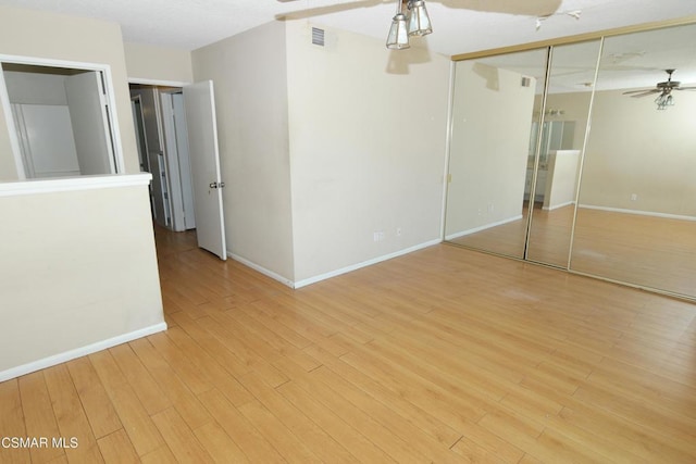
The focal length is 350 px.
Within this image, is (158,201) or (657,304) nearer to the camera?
(657,304)

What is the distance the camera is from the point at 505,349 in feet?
8.99

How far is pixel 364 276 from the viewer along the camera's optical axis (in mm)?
4184

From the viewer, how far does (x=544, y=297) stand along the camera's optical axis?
145 inches

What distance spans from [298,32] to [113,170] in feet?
8.05

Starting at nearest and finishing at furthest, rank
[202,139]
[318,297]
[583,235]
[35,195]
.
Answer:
[35,195] → [318,297] → [202,139] → [583,235]

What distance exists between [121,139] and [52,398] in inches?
103

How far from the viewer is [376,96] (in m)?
4.10

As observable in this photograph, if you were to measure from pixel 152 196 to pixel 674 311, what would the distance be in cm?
769

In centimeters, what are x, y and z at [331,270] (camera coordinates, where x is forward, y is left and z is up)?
(412, 20, -44)

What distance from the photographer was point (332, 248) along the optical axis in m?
4.07

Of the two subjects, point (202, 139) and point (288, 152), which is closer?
point (288, 152)

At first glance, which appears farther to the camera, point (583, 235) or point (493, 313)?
point (583, 235)

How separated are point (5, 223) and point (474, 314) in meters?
3.60

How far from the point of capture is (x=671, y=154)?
4465 millimetres

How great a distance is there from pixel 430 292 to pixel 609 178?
3.55 metres

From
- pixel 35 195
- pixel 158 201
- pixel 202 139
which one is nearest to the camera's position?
pixel 35 195

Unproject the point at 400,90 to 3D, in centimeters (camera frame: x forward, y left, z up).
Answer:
(436, -65, 174)

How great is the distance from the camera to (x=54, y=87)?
514 cm

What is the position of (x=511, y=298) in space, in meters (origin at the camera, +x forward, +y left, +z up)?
(3.65, -1.69, -0.69)

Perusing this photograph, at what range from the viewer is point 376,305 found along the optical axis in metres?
3.46

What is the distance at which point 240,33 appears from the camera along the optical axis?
12.2 feet

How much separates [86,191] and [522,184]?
5662 mm
